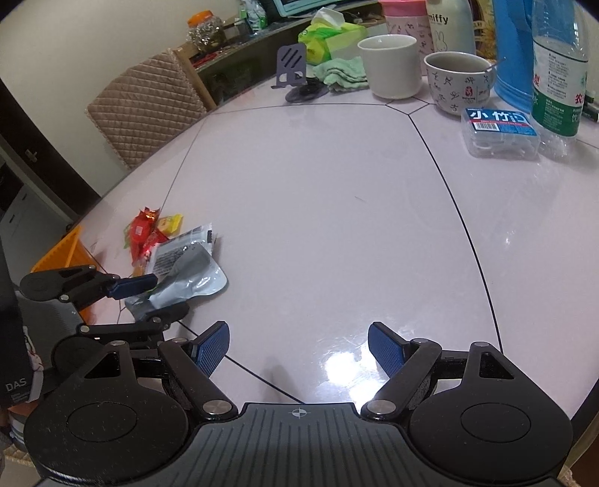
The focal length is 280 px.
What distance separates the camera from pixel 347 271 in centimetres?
22.3

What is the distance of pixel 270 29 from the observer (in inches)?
31.85

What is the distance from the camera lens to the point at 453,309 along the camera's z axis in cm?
17.6

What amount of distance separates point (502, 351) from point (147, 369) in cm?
20.3

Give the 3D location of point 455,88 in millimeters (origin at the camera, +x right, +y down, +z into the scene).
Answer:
(176, -192, 236)

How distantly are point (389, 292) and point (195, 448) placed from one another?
0.18 metres

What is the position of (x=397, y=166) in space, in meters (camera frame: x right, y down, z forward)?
(0.100, -0.096, 0.266)

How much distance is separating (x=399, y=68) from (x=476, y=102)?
109mm

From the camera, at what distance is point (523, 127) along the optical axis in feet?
0.65

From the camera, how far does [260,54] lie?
111.6 centimetres

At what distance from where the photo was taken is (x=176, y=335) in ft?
0.81

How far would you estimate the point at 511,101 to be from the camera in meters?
0.26

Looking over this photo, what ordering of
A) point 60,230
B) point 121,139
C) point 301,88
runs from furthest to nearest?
point 60,230
point 121,139
point 301,88

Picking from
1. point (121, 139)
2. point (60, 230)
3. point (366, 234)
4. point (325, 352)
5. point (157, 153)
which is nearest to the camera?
point (325, 352)

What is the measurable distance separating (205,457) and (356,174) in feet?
0.92

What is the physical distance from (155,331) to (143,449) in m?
0.17

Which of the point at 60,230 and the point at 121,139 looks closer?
the point at 121,139

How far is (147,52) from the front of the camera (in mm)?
854

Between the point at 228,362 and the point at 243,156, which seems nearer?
the point at 228,362

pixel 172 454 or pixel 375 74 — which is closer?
pixel 172 454

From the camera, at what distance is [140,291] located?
0.771ft

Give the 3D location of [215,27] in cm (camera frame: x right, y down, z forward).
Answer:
(-34.6, -94.1, 80.7)

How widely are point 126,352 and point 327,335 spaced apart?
0.15 meters
